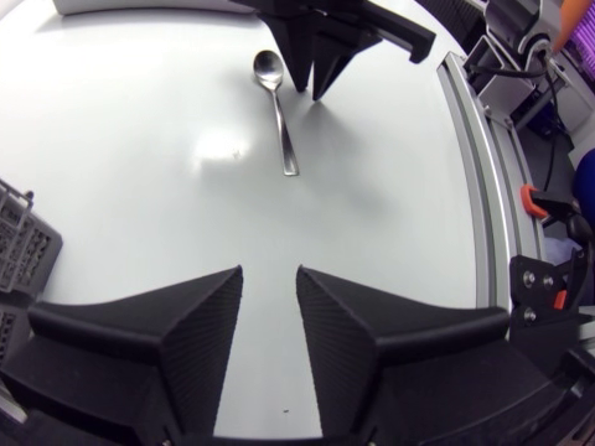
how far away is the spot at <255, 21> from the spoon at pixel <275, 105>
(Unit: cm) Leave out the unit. 15.2
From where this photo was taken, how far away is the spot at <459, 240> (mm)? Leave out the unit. 218
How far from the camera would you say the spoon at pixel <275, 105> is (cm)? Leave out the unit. 22.2
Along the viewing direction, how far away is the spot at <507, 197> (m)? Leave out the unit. 0.204
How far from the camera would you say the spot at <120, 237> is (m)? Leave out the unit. 0.158
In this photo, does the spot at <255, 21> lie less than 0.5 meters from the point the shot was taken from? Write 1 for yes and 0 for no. 1
